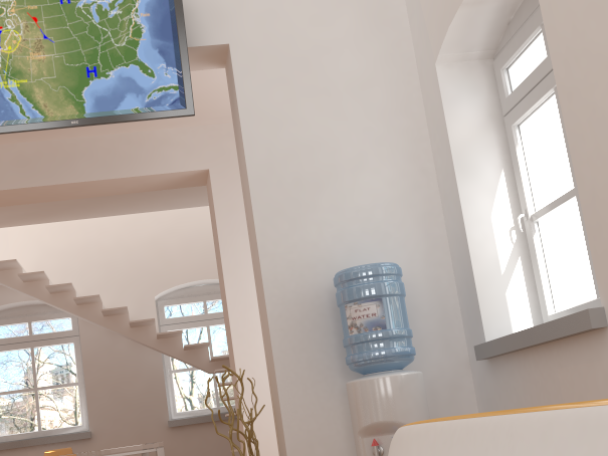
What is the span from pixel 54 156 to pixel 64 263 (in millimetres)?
3972

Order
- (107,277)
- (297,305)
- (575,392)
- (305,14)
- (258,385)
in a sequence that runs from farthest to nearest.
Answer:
(107,277) → (258,385) → (305,14) → (297,305) → (575,392)

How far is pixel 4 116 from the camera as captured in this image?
498 centimetres

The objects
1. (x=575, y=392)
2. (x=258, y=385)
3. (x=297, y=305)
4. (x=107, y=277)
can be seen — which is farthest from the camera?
(x=107, y=277)

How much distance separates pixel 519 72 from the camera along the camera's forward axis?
5277 mm

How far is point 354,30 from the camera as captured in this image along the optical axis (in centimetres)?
552

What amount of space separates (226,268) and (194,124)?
4.26 ft

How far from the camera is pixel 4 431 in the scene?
12608 millimetres

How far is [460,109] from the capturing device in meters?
5.16

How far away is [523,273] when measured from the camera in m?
4.98

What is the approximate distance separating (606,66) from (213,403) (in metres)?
10.6

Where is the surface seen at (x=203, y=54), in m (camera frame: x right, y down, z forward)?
(-0.61, -1.05, 5.47)

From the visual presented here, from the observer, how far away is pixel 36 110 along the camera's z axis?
197 inches

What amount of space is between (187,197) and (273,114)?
4803mm

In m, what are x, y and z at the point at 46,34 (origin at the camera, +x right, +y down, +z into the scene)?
(-1.45, -1.09, 5.02)

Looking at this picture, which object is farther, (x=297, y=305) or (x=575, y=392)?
(x=297, y=305)

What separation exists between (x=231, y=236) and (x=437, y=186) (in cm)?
268

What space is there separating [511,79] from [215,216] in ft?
10.6

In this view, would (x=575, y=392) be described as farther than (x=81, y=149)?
No

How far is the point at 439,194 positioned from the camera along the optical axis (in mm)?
5351

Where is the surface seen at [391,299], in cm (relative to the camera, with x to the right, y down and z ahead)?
(46, 38, 472)

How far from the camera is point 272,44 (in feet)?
17.8
